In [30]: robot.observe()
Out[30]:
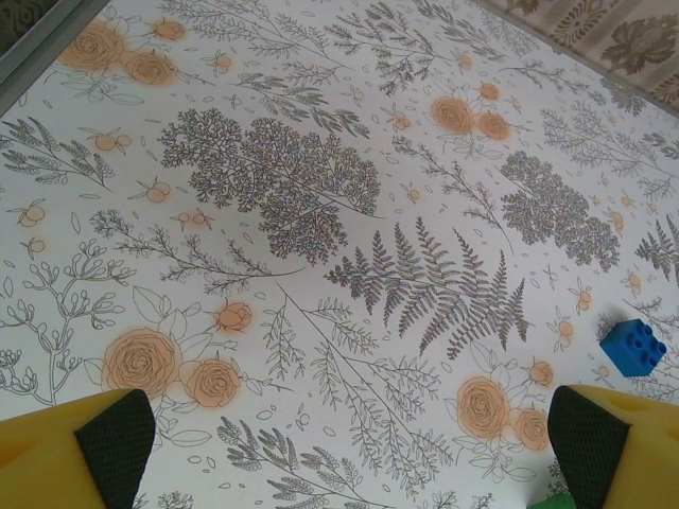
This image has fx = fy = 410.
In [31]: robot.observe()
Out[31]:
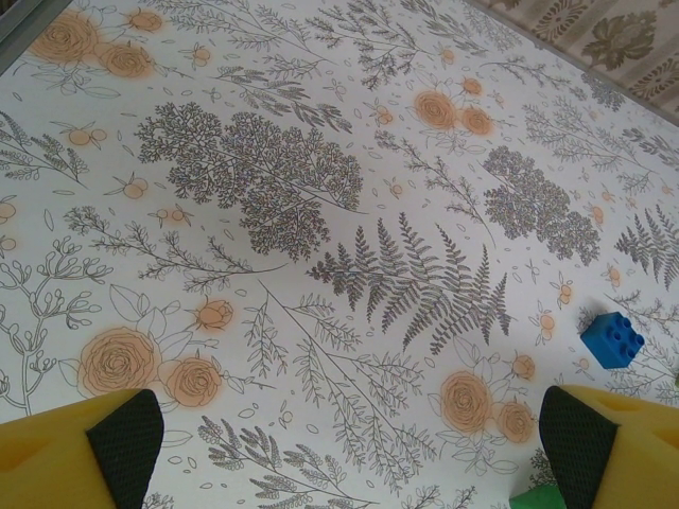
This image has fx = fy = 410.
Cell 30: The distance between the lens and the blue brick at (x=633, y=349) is 30.5 cm.
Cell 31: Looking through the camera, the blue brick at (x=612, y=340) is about 31.2 cm away.
